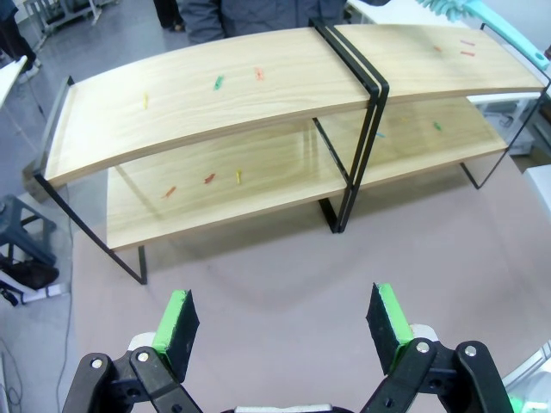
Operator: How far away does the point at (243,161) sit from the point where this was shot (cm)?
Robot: About 52.6 cm
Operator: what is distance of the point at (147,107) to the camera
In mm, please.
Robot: About 344 mm
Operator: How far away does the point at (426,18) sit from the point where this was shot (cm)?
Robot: About 114.3 cm
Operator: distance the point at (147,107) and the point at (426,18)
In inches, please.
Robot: About 55.4 in
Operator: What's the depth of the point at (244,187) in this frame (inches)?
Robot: About 19.6 in
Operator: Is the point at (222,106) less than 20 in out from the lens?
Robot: Yes
